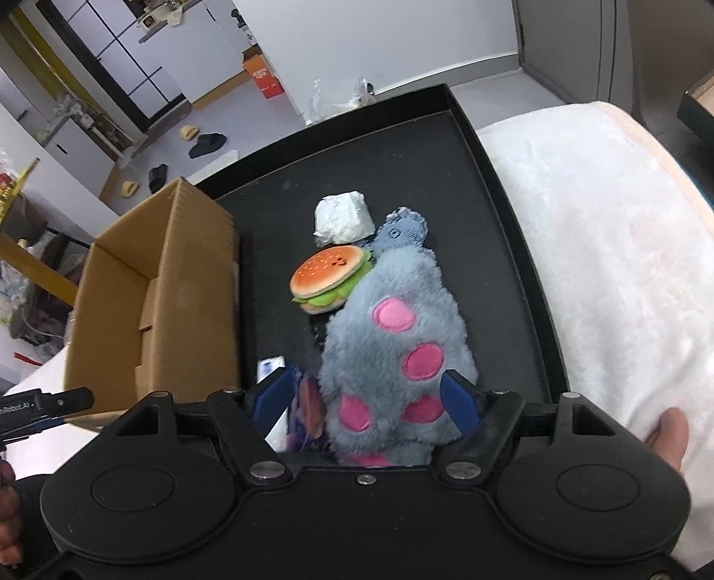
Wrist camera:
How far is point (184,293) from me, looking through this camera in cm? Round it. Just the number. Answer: 21
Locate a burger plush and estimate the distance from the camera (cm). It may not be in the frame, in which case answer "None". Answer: (328,277), 22 cm
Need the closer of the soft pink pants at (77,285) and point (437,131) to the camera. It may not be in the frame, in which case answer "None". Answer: None
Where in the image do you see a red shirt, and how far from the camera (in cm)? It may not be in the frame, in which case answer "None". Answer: None
